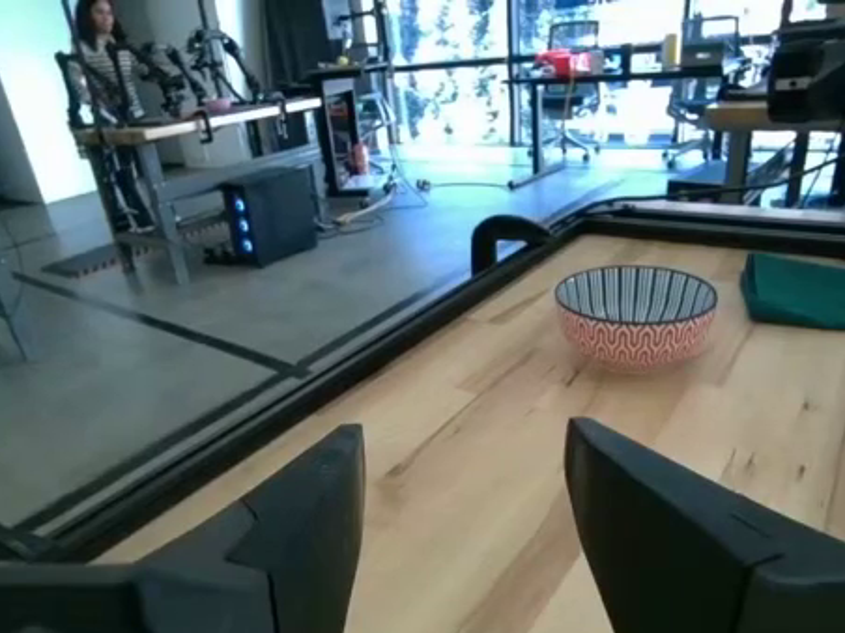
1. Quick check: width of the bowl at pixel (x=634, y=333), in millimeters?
For the bowl at pixel (x=634, y=333), the width is 109 mm.
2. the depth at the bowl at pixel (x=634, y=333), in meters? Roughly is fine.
The bowl at pixel (x=634, y=333) sits 0.44 m from the camera.
